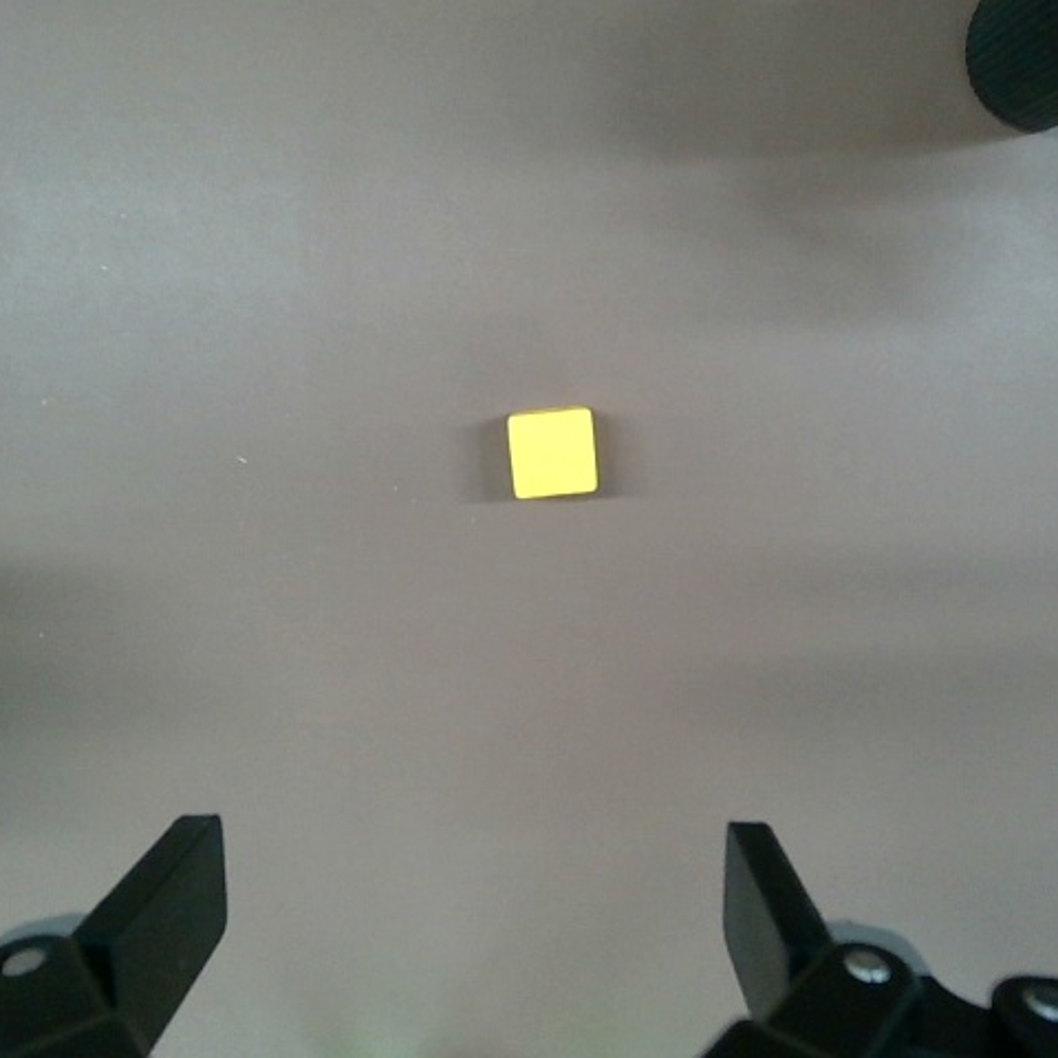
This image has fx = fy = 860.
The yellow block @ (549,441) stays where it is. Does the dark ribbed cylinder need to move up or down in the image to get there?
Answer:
Down.
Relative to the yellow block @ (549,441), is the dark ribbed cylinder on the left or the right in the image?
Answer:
Right.
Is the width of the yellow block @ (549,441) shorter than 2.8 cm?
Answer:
No.
